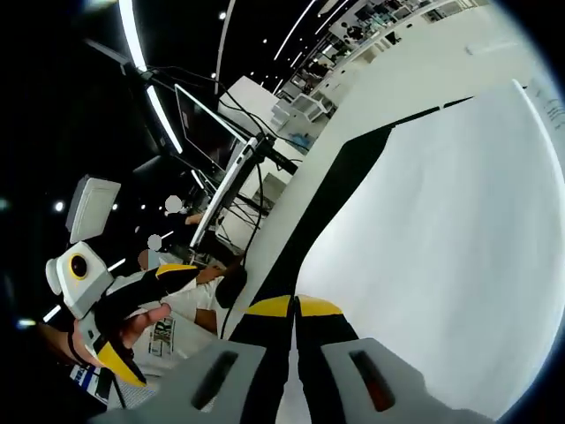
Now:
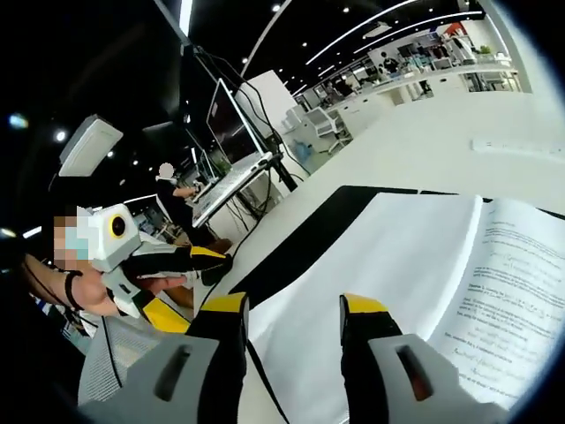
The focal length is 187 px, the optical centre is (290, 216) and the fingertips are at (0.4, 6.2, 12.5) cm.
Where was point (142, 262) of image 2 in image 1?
[115, 300]
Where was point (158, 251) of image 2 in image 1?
[128, 282]
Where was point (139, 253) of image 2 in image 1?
[111, 290]
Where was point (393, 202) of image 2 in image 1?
[413, 129]
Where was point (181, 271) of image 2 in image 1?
[162, 299]
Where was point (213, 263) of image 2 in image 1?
[184, 279]
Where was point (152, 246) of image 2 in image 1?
[123, 279]
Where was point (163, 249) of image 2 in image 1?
[133, 279]
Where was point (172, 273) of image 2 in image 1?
[151, 304]
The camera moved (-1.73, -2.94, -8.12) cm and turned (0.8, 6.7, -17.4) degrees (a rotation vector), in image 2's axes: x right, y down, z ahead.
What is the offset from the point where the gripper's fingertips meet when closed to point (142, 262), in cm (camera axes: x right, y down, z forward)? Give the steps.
Match in image 1: (115, 300)
Lens distortion: too large to triangulate
Depth: about 17.3 cm
Right of the camera: about -18.5 cm
Down from the camera: about 5.8 cm
Offset = (right, down, depth) - fingertips = (-18.5, 5.8, 17.3) - (0.4, 6.2, 12.5) = (-18.9, -0.4, 4.8) cm
Is that point where the fingertips would close? no
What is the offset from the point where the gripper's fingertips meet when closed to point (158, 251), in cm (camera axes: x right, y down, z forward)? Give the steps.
Match in image 1: (128, 282)
Lens distortion: too large to triangulate
Depth: about 19.1 cm
Right of the camera: about -16.8 cm
Down from the camera: about 4.4 cm
Offset = (right, down, depth) - fingertips = (-16.8, 4.4, 19.1) - (0.4, 6.2, 12.5) = (-17.2, -1.8, 6.6) cm
Is that point where the fingertips would close? no
